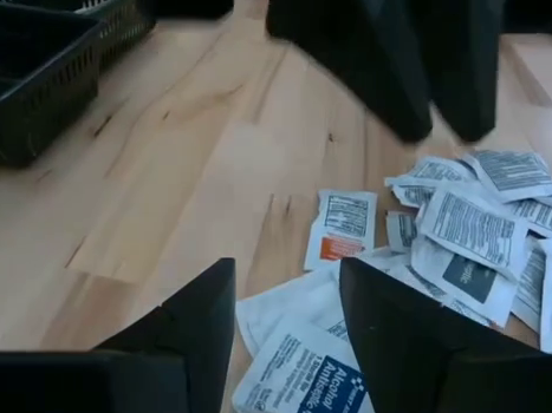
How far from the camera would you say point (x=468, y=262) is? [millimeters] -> 185 mm
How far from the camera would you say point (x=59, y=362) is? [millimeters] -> 33 mm
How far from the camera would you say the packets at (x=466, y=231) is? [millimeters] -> 194 mm
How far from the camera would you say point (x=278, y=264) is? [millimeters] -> 185 mm
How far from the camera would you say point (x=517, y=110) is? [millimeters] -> 333 mm
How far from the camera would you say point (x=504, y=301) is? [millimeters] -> 175 mm
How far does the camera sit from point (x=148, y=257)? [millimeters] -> 180 mm
